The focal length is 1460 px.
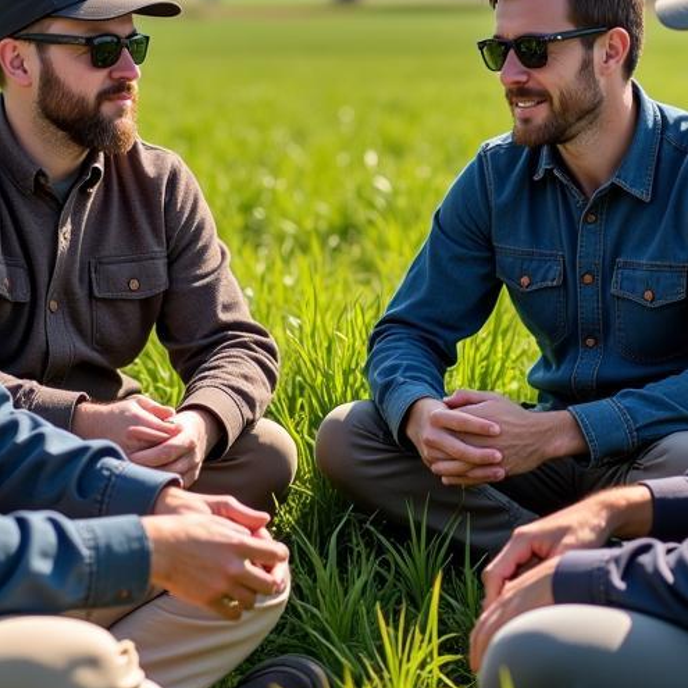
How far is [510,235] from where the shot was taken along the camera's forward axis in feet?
14.7

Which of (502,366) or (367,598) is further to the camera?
(502,366)

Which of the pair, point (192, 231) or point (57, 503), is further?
point (192, 231)

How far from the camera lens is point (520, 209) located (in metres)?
4.47

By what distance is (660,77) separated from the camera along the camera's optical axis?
28.0 metres

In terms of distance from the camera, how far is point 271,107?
20.6 metres

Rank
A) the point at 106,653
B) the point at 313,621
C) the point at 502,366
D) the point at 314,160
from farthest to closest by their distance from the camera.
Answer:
the point at 314,160, the point at 502,366, the point at 313,621, the point at 106,653

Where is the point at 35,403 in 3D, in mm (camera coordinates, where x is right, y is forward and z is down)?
(-860, 4084, 165)

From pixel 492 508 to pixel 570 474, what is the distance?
265 millimetres

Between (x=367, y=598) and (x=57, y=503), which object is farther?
(x=367, y=598)

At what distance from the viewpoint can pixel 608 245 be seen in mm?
4348

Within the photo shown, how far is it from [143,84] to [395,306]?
2524cm

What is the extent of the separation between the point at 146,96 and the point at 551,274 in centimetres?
2087

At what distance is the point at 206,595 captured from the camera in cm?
305

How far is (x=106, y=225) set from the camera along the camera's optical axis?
438 cm

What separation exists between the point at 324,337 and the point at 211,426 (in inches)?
46.5

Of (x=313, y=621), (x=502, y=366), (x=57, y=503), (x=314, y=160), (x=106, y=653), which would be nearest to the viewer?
(x=106, y=653)

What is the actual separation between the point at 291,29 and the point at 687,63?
4301cm

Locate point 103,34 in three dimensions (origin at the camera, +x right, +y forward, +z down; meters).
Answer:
(-0.70, 4.19, -0.90)

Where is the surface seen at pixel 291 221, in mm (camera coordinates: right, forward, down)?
(-327, 8990, -757)

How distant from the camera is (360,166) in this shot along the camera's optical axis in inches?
455

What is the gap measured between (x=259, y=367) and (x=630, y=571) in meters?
1.76

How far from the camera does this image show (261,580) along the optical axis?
3.12m
